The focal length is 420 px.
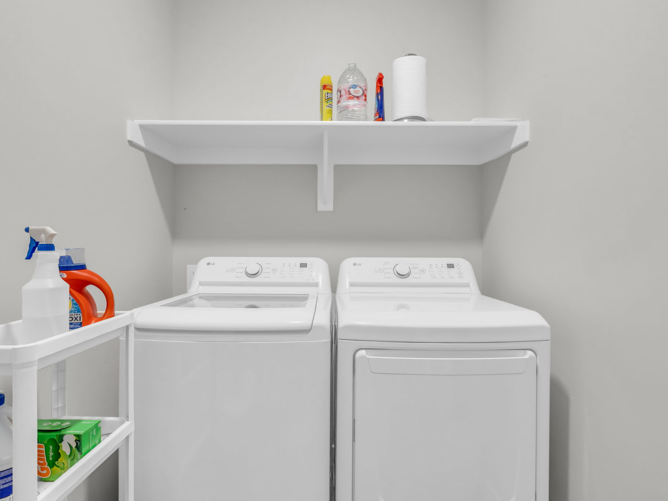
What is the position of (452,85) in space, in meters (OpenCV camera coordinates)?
(0.53, -0.74, 1.88)

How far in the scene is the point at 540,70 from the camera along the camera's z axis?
1.40 meters

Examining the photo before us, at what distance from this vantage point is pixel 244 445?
110cm

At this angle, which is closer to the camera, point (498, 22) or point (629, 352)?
point (629, 352)

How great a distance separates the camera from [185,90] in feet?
6.18

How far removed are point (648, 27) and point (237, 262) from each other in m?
1.45

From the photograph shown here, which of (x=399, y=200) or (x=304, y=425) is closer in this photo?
(x=304, y=425)

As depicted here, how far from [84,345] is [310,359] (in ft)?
1.70

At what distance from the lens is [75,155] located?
3.87 ft

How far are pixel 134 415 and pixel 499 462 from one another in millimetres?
963

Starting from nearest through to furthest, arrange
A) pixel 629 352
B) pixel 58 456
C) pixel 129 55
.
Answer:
pixel 58 456, pixel 629 352, pixel 129 55

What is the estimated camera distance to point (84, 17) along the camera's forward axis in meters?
1.20

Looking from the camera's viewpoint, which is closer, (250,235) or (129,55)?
(129,55)

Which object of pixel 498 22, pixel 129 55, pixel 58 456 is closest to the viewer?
pixel 58 456

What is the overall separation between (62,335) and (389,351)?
0.73 metres

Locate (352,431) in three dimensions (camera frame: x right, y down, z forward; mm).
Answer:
(47, 476, 1110)

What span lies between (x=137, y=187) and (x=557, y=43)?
150cm

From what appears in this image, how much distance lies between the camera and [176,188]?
191 cm

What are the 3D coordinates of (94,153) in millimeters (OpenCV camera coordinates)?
(-731, -297, 1268)

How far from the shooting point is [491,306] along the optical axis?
135 cm

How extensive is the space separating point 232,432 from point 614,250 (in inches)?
42.6

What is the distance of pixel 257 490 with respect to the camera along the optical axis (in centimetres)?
110

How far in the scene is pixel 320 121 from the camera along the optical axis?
153cm
